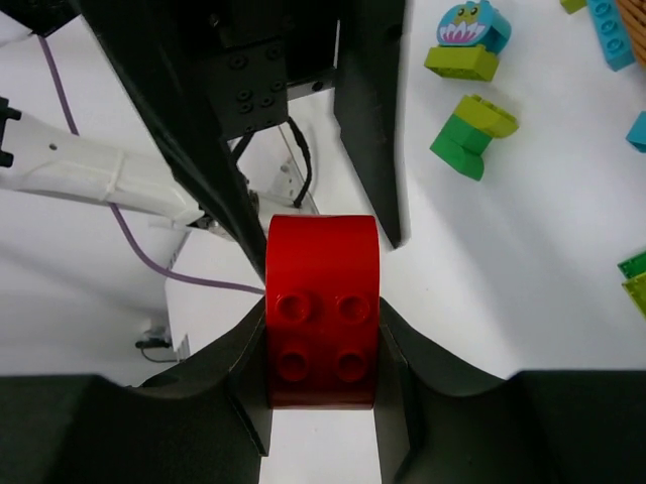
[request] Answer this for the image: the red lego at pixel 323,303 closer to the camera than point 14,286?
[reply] yep
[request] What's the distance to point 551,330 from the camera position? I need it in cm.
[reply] 30.2cm
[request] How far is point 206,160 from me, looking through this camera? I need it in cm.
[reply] 12.8cm
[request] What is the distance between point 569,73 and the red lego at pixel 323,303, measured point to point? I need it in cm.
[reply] 32.3cm
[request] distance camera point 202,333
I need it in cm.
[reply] 84.8cm
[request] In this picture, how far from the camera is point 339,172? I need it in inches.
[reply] 21.3in
